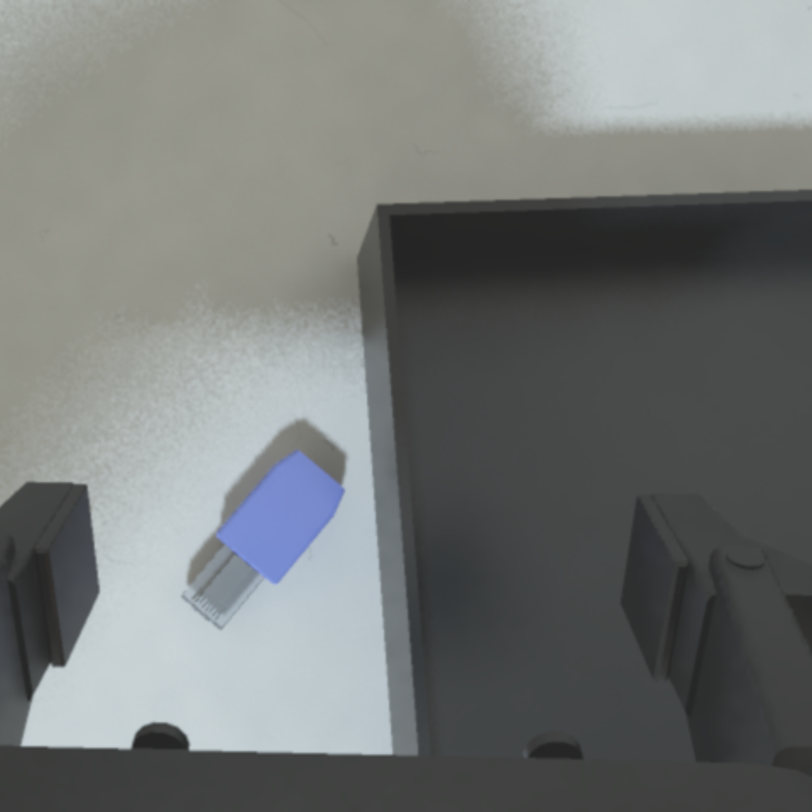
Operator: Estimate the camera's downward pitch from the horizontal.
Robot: 78°
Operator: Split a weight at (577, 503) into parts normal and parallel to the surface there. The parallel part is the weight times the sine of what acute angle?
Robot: 0°
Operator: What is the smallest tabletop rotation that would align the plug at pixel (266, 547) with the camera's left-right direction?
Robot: 51°
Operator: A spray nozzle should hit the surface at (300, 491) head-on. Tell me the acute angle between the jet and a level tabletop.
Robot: 87°
